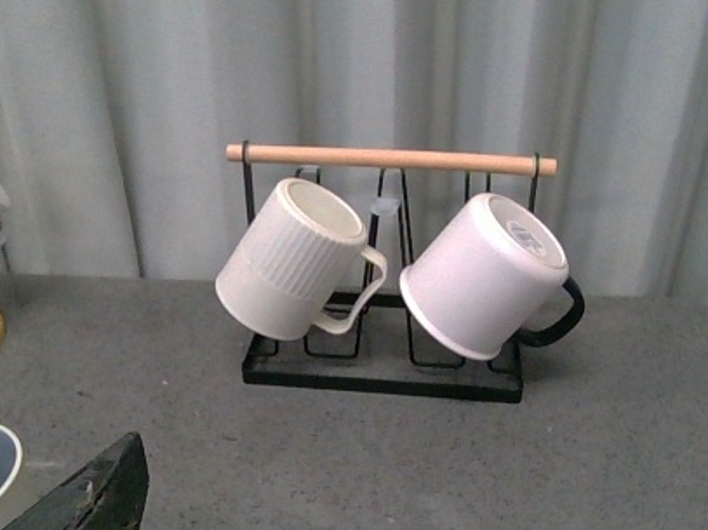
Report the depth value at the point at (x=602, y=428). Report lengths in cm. 51.0 cm.
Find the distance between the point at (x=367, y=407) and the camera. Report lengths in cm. 53.4 cm.
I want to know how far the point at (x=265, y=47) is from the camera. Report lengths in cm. 60.0 cm.
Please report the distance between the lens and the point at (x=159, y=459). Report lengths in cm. 48.4 cm.
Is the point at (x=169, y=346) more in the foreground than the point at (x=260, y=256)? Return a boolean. False
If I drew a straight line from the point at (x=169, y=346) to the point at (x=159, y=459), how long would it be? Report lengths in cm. 14.2 cm.
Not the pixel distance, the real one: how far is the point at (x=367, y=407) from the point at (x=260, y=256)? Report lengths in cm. 14.7 cm.
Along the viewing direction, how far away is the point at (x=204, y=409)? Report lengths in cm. 53.3 cm.
